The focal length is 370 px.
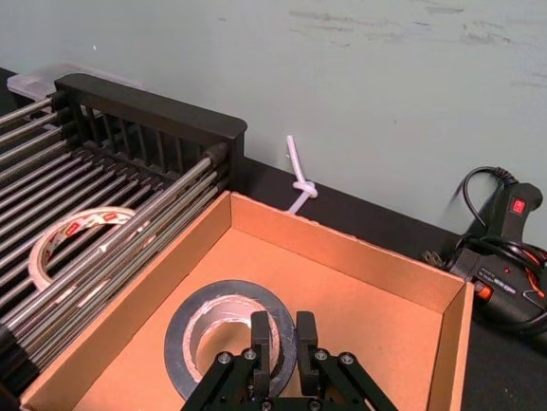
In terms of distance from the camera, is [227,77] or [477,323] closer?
[477,323]

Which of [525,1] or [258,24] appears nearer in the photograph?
[525,1]

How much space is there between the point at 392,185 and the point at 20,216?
34.4 cm

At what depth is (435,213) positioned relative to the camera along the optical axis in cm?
35.9

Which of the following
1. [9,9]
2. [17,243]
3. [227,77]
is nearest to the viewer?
[17,243]

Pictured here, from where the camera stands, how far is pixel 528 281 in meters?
0.264

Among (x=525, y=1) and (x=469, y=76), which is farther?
(x=469, y=76)

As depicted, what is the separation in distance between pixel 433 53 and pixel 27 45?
57.1cm

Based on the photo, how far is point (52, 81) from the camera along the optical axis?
46.7 centimetres

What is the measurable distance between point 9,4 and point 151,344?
0.550 metres

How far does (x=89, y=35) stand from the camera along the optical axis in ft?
1.553

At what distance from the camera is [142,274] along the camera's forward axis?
24.7 cm

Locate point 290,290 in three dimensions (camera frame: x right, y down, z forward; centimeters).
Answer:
(1.3, 6.7, 29.1)

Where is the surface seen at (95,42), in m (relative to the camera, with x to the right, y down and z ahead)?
(-0.228, -0.209, 0.474)

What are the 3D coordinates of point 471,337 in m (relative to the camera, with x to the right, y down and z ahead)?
(0.142, 0.095, 0.267)

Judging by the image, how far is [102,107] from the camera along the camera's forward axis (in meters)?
0.359

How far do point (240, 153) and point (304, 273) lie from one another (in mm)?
114

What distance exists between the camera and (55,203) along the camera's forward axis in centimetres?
34.9

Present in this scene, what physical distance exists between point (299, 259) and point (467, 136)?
17.2 centimetres

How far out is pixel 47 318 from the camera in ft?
0.633

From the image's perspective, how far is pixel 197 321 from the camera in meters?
0.183

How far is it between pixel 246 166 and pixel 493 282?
0.266 metres

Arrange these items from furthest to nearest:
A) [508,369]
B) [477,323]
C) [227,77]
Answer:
[227,77], [477,323], [508,369]
